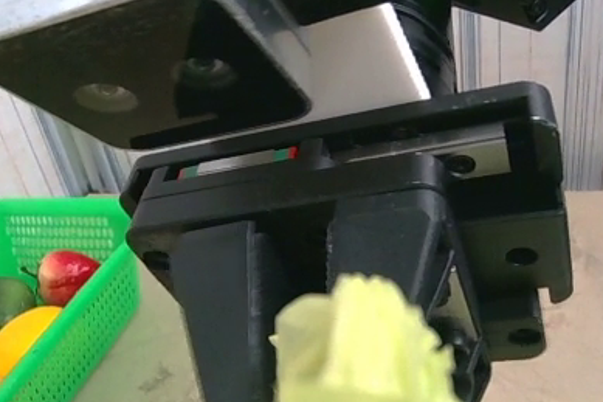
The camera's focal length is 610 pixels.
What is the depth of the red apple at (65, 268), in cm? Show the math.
Physical size: about 5.6 cm
Edges: (41, 297), (80, 253)
Size in the image = sqrt((80 - 41)^2 + (297 - 253)^2) = 59 px
Distance = focal length * physical size / size in the image = 610 * 5.6 / 59 = 57.9 cm
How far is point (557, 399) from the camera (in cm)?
44.5
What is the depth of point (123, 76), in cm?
9.0
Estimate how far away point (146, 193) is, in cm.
14.0
